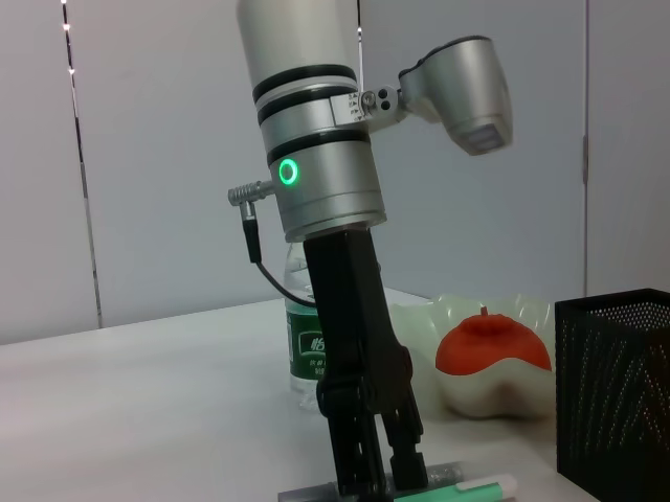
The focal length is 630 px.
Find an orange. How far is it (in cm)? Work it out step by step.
Position in the image: (492, 344)
Opposite edges: (440, 343), (538, 338)
Span in the image = sqrt((538 - 440)^2 + (343 - 338)^2) = 98 px
Physical span ≈ 7.6 cm
Depth = focal length * physical span / span in the image = 630 * 7.6 / 98 = 48.9 cm
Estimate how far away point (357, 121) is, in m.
0.31
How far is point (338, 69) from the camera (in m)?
0.31
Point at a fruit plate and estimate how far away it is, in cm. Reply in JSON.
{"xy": [471, 392], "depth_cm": 45.2}
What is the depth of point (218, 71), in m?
0.88
